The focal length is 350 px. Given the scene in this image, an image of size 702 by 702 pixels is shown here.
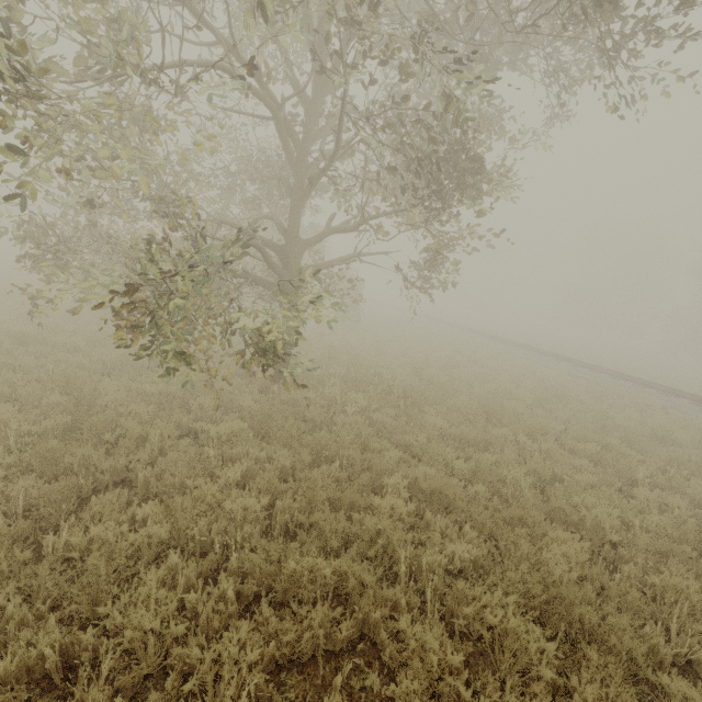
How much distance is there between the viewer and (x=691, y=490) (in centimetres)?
755

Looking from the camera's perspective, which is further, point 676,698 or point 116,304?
point 116,304

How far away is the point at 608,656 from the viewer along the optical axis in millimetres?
3678

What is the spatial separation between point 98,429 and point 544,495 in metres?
8.57

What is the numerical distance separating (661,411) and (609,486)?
11.0 metres

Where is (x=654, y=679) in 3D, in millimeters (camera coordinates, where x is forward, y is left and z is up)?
(3465, -2994, -3243)

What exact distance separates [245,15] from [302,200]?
17.1ft

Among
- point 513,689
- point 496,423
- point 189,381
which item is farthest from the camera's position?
point 496,423

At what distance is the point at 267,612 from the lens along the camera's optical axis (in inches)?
138

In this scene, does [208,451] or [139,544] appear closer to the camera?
[139,544]

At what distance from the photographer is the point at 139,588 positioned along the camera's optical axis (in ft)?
10.4

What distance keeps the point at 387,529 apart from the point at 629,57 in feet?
24.2

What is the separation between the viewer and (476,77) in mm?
4480

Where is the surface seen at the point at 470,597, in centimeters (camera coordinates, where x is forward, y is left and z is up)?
(398, -135, -279)

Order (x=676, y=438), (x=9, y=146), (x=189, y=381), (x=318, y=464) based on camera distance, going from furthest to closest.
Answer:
(x=676, y=438) → (x=318, y=464) → (x=189, y=381) → (x=9, y=146)

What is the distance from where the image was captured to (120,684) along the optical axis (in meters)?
2.81

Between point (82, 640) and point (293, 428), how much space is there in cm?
424

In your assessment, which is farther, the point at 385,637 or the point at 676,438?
the point at 676,438

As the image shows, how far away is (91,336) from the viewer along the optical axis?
10898 millimetres
